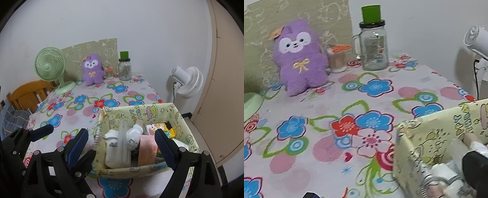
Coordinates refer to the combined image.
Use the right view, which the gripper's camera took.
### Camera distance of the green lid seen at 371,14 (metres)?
0.54 metres

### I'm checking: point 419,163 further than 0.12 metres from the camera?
yes

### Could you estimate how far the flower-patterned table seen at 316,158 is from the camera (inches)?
13 inches

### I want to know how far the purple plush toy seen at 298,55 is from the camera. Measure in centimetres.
54 centimetres

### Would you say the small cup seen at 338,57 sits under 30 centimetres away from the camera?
no

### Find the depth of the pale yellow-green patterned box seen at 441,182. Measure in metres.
0.15 metres

